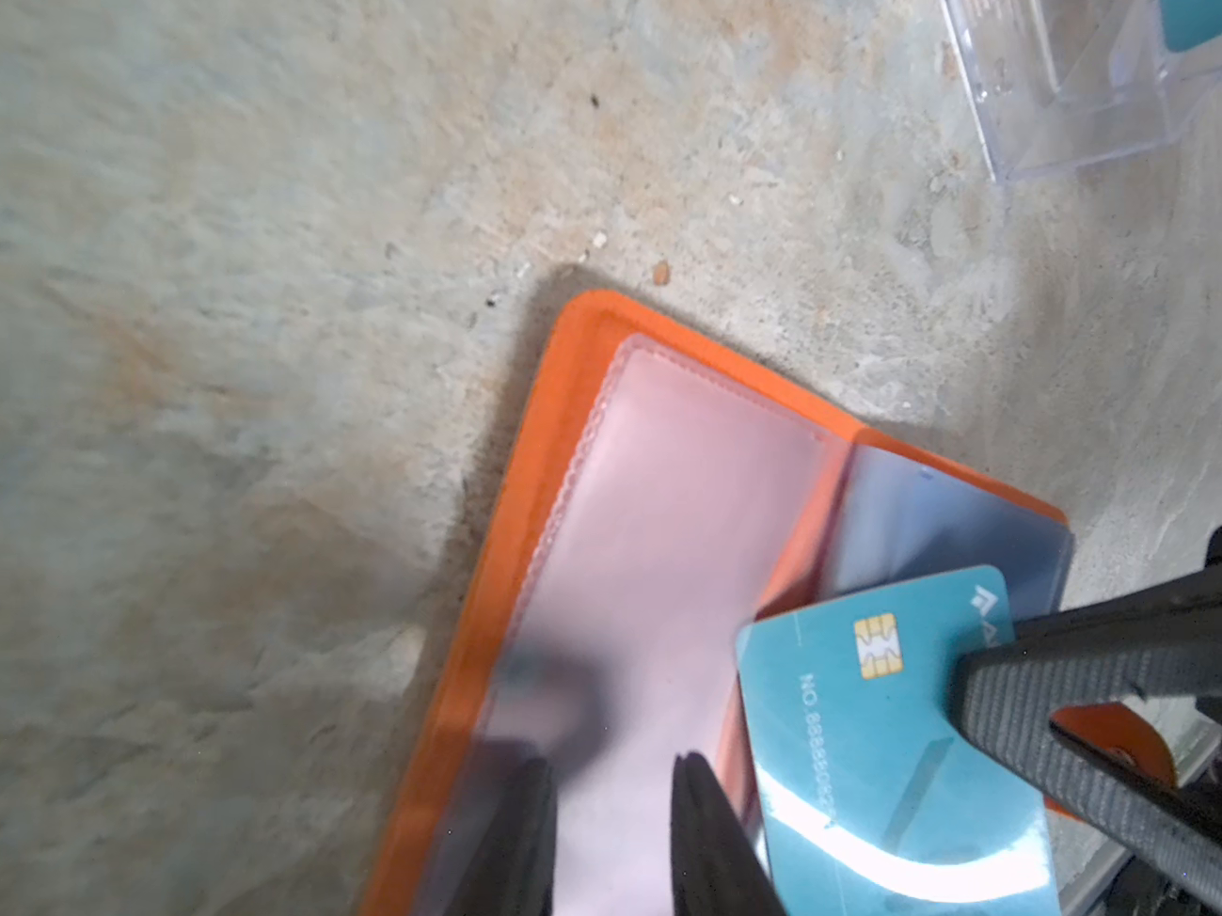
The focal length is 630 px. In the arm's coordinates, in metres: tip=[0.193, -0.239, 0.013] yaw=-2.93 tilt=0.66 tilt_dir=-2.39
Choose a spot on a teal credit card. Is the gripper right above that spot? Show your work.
Teal credit card: pixel (909, 840)
Where the gripper would land: (579, 765)
Error right in the image ~ 0.062 m
Error up in the image ~ -0.029 m
Image right, in the arm's axes = (cos(yaw), sin(yaw)) = (cos(-2.93), sin(-2.93)) = (-0.978, -0.210)
Image up, in the arm's axes = (-sin(yaw), cos(yaw)) = (0.210, -0.978)
Move = error right * image right + error up * image up = 0.062 * (-0.978, -0.210) + (-0.029) * (0.210, -0.978) = (-0.067, 0.015) m
Goal = tip + move = (0.193, -0.239) + (-0.067, 0.015) = (0.126, -0.224) m
Length of the move = sqrt((-0.067)**2 + 0.015**2) = 0.069 m
Lined up (within 0.02 m)? 0.069 >= 0.02, so no
